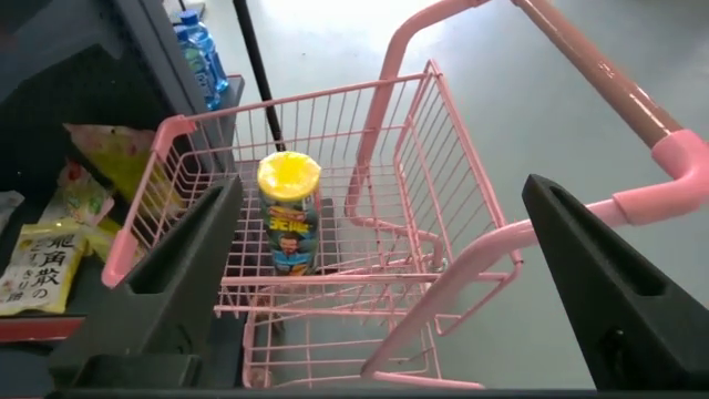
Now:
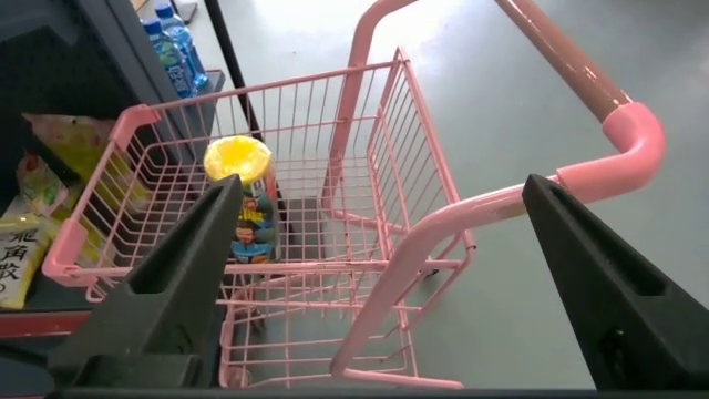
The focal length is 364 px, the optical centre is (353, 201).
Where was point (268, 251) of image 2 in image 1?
[309, 260]
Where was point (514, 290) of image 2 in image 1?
[528, 293]
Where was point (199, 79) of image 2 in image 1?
[221, 84]
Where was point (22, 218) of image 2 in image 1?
[58, 224]
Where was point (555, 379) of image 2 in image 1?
[569, 381]
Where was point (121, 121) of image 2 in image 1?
[161, 132]
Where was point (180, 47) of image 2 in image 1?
[204, 53]
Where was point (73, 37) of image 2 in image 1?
[119, 51]
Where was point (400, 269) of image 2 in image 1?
[452, 283]
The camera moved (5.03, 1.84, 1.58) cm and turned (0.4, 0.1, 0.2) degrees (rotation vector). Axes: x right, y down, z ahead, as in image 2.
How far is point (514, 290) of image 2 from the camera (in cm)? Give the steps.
Match in image 1: (528, 293)
Lens distortion: small
With the camera's turn undone = (528, 293) rotated by (-0.4, -0.1, -0.2) degrees = (528, 295)
Parallax in x = 528 − 514 = 14 px
Pixels from centre = 528 − 353 = 175 px
Depth = (focal length × move right − pixels from centre × move ahead) ÷ parallax = (364 × 5.03 − 175 × 1.58) ÷ 14 = (1830.92 − 276.5) ÷ 14 = 1554.42 ÷ 14 = 111.0 cm
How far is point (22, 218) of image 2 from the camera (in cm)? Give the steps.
Match in image 1: (58, 224)
Lens distortion: small
With the camera's turn undone = (58, 224) rotated by (-0.4, -0.1, -0.2) degrees = (57, 228)
Parallax in x = 57 − 22 = 35 px
Pixels from centre = 57 − 353 = -296 px
Depth = (focal length × move right − pixels from centre × move ahead) ÷ parallax = (364 × 5.03 − (-296) × 1.58) ÷ 35 = (1830.92 − (-467.68)) ÷ 35 = 2298.6 ÷ 35 = 65.7 cm
